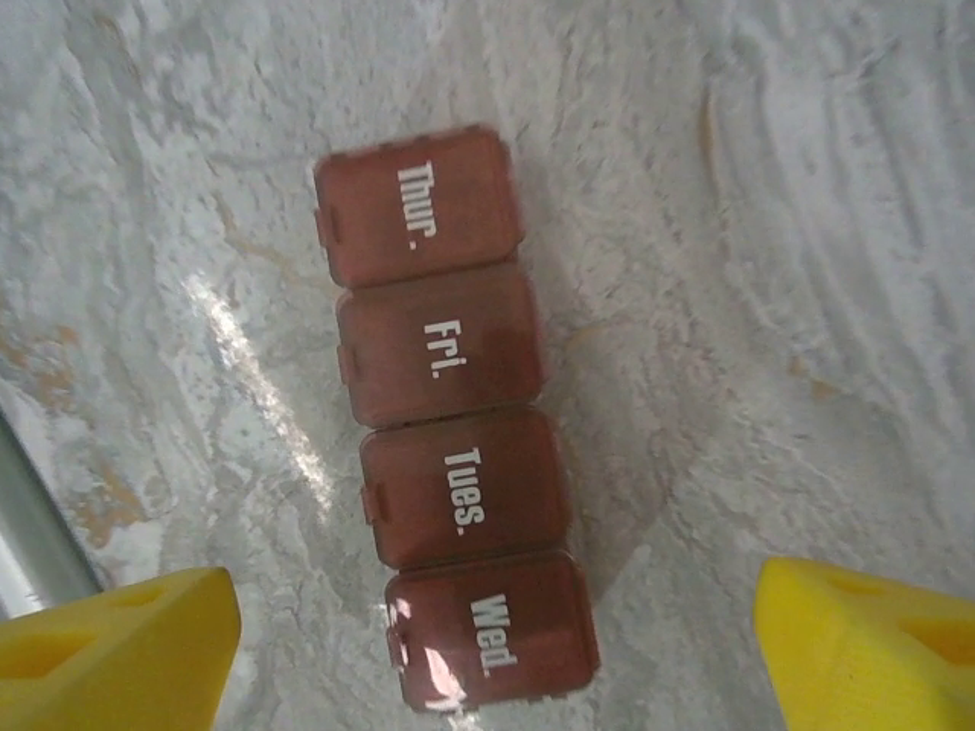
How far should you strafe to line up with the containers at (450, 421)?
Answer:
Laterally, the containers at (450, 421) lie away from the gripper tips by 0.9 cm to the left.
How much more forward travel do the fingers need to be level with the containers at (450, 421)?
Answer:
Only counting the approach direction, the containers at (450, 421) are forward of the fingertip plane by 3.4 cm.
vertical distance from gripper axis to the containers at (450, 421) (gripper frame)?
Answer:
To line the gripper up with the containers at (450, 421) in its own frame, it must move 1.1 cm up.
